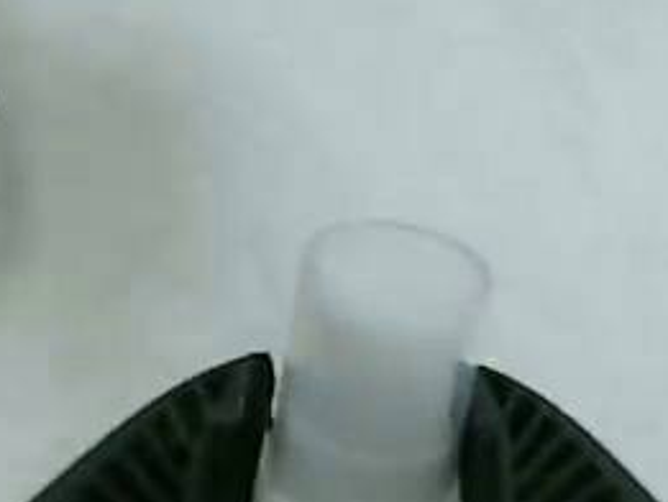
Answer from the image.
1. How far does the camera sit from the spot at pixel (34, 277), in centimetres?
20.0
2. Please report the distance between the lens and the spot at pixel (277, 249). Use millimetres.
195
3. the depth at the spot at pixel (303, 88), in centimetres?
18.5
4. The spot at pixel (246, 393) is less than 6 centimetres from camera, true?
No.
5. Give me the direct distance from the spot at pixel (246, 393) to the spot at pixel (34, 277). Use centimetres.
8.3
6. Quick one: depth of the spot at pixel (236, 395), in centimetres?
12.8
